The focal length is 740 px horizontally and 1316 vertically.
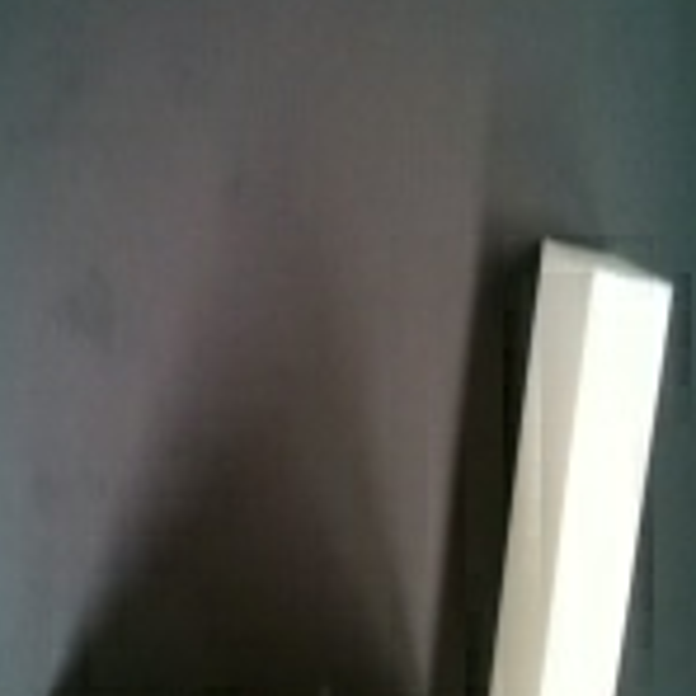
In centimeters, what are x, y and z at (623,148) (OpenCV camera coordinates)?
(7.6, -3.1, 21.6)

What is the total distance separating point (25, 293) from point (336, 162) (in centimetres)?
8.6

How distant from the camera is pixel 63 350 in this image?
0.649 ft

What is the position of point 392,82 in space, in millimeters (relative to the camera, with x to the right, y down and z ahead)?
(12, -40, 204)

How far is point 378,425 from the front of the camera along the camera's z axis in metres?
0.214

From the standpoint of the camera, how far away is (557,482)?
0.652 ft

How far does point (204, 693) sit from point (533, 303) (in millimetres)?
114

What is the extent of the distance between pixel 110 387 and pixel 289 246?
5.4 centimetres

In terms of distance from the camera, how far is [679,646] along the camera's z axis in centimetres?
23.6

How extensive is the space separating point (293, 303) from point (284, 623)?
5.4 cm

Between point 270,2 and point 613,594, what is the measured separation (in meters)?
0.125

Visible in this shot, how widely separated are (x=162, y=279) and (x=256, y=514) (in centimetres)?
4.6

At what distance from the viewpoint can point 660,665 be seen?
0.775 ft

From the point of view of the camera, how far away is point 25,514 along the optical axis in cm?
20.1

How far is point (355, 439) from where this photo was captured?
21.3 cm

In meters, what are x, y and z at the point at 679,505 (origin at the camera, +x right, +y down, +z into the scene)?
(0.098, 0.027, 0.231)

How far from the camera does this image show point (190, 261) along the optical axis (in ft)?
0.657

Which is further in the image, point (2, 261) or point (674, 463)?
point (674, 463)

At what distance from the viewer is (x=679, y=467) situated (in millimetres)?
229
